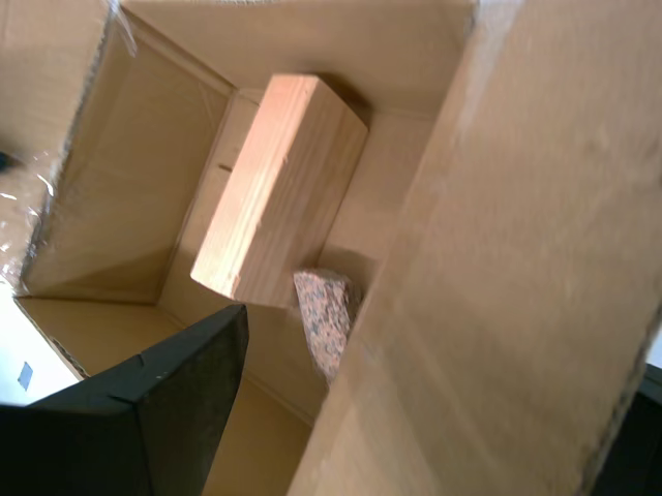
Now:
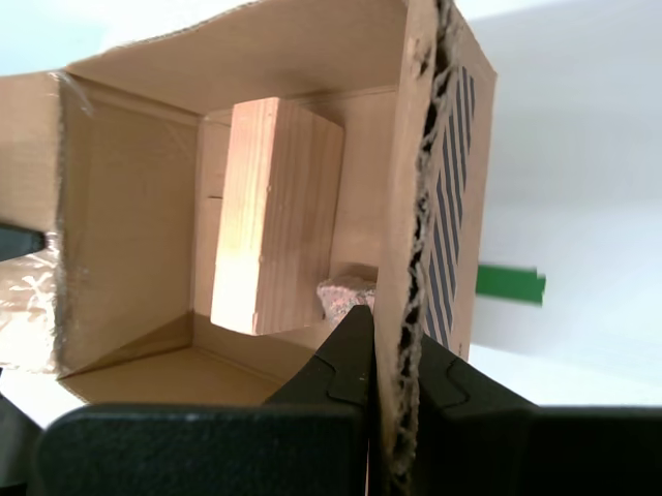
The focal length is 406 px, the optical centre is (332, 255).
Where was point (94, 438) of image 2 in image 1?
on the gripper
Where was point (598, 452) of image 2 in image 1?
on the gripper
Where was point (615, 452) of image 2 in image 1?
on the gripper
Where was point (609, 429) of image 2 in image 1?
on the gripper
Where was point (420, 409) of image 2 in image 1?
on the gripper
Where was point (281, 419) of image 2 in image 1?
on the gripper
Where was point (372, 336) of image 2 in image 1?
on the gripper
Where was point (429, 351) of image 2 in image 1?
on the gripper
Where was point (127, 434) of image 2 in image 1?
on the gripper
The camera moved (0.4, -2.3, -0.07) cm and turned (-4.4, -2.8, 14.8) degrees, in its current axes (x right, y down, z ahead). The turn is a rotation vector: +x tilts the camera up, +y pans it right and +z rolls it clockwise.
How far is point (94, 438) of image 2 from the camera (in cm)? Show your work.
Match in image 1: it moves with the camera, so can't triangulate
Depth ≈ 3.6 cm
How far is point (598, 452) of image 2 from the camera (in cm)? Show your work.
Match in image 1: it moves with the camera, so can't triangulate
Depth ≈ 3.6 cm
